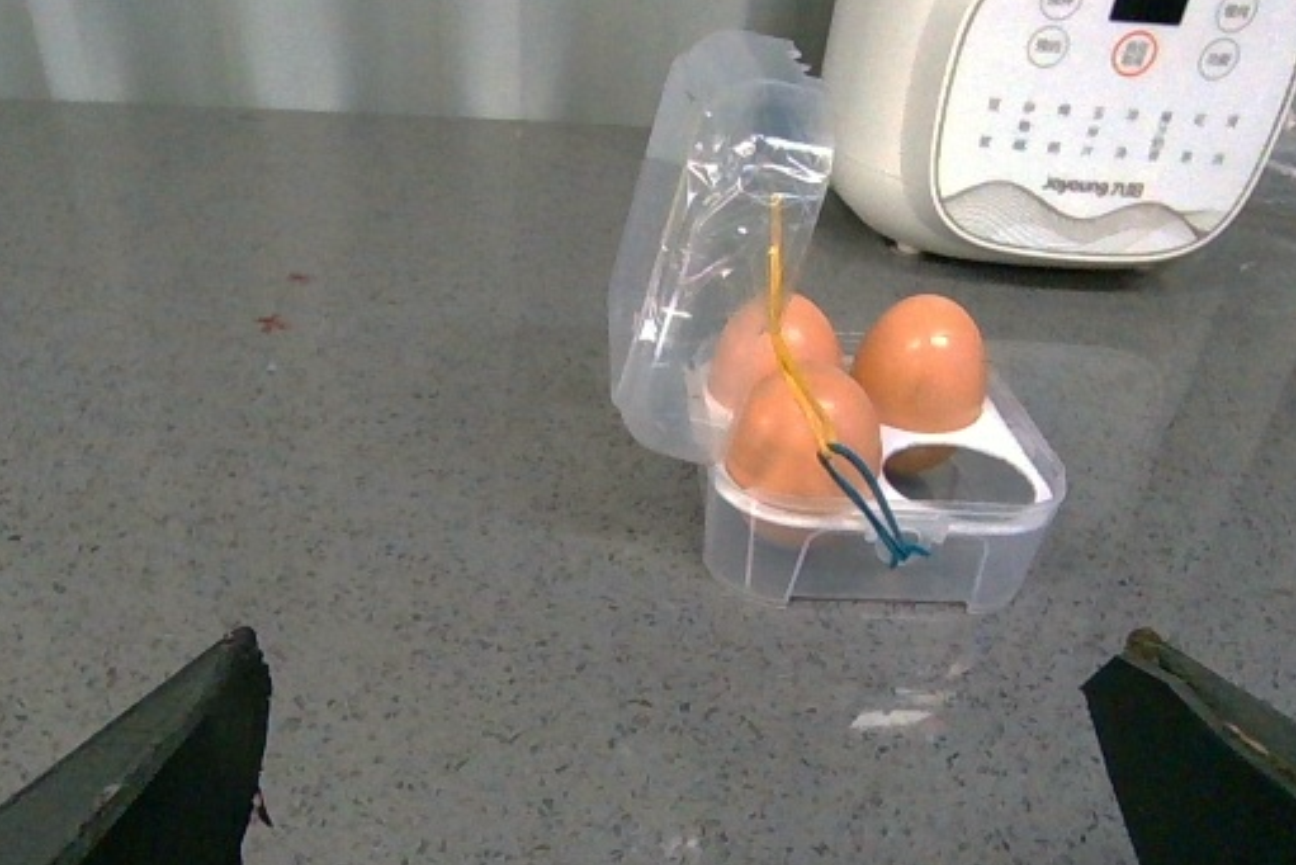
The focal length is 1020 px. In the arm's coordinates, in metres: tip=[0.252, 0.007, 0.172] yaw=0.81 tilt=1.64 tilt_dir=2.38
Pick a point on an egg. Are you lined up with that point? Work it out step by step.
Egg: at (746, 356)
Where the gripper would land if it went straight down: below the image
Error right in the image ≈ 0.037 m
Error up in the image ≈ 0.187 m
Image right, in the arm's axes = (cos(yaw), sin(yaw)) = (cos(0.81), sin(0.81)) = (0.689, 0.724)
Image up, in the arm's axes = (-sin(yaw), cos(yaw)) = (-0.724, 0.689)
Move = error right · image right + error up · image up = 0.037 · (0.689, 0.724) + 0.187 · (-0.724, 0.689) = (-0.110, 0.156) m
New position = tip + move = (0.252, 0.007) + (-0.110, 0.156) = (0.142, 0.163) m
Distance to move = √((-0.110)² + 0.156²) = 0.191 m
Lined up (within 0.02 m)? 0.191 ≥ 0.02, so no
